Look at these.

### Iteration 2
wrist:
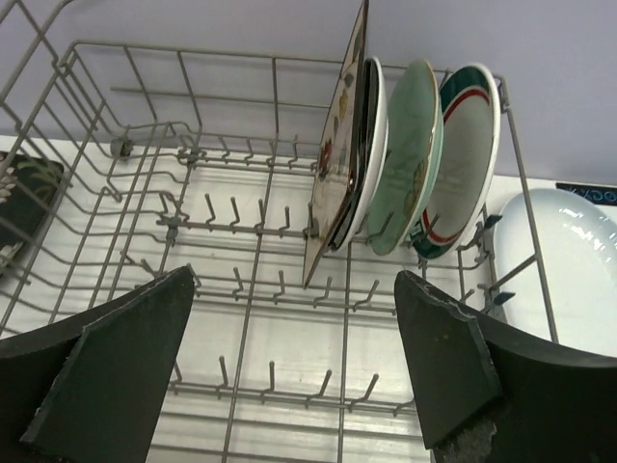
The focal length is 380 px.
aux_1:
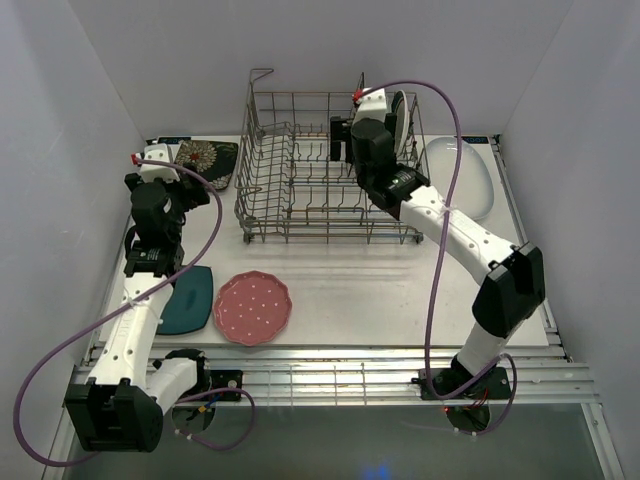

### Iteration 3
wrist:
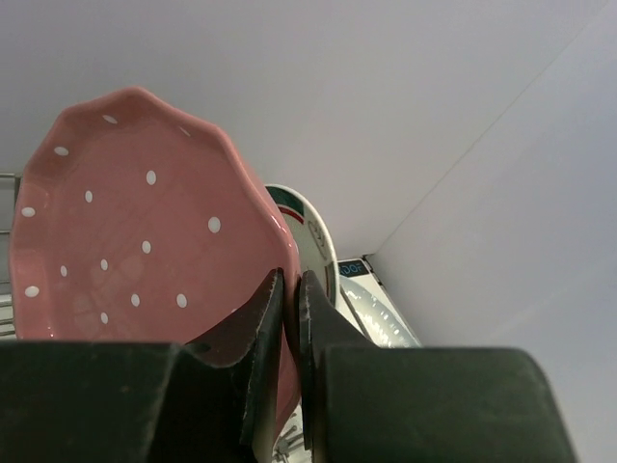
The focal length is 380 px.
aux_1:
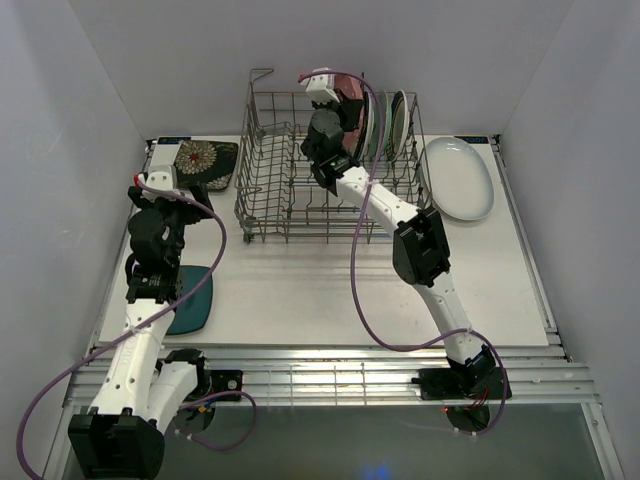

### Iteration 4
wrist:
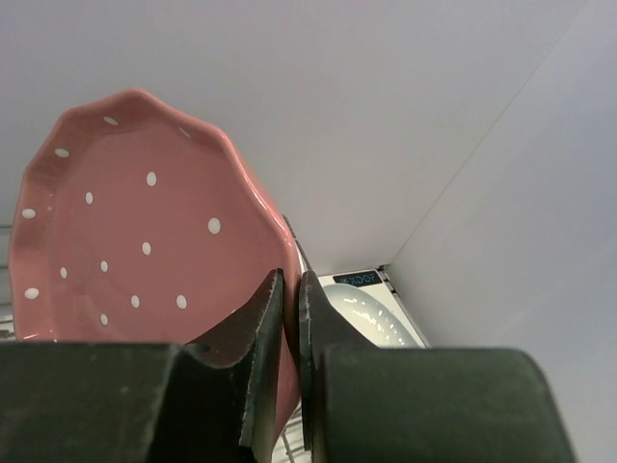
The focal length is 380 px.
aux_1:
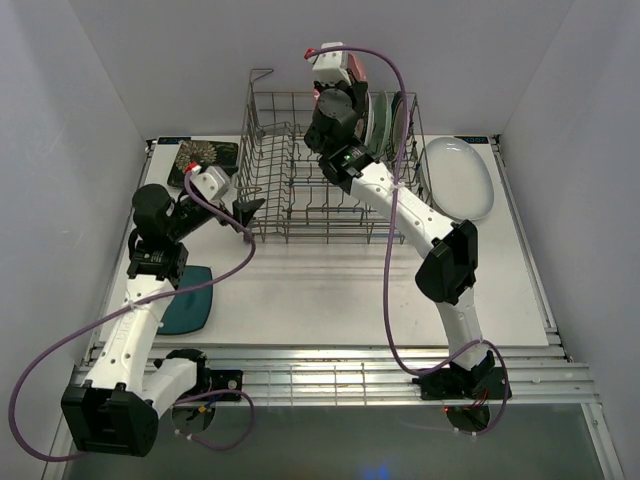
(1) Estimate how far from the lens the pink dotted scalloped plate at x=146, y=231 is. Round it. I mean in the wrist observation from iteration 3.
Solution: Around 0.19 meters
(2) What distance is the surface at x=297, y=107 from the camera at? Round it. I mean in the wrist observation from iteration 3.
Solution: Around 0.38 meters
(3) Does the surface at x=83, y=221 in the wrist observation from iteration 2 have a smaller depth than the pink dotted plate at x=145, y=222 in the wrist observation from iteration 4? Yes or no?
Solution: No
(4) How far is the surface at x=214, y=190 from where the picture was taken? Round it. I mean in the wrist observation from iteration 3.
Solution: Around 0.16 meters
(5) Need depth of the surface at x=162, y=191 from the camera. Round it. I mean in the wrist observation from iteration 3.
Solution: Around 0.18 meters
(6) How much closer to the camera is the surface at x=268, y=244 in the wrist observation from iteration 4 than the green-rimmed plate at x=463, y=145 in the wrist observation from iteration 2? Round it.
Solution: 0.22 meters
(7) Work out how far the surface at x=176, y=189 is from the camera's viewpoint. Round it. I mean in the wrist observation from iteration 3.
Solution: Around 0.17 meters
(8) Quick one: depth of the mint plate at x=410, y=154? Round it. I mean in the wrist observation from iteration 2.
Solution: Around 0.37 meters
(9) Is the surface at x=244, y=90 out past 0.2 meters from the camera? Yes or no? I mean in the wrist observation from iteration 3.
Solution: Yes
